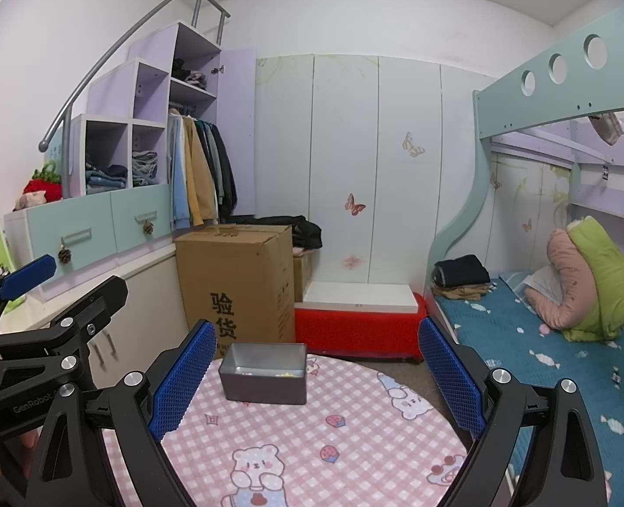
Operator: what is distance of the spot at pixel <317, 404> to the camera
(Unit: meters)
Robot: around 0.411 meters
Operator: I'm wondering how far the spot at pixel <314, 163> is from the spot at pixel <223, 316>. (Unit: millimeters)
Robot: around 1035 millimeters
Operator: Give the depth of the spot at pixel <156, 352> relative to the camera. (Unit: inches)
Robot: around 37.8 inches
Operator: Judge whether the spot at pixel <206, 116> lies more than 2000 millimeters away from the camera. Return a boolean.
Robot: false
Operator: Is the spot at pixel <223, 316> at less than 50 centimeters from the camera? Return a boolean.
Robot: false
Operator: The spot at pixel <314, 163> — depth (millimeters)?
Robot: around 1591 millimeters
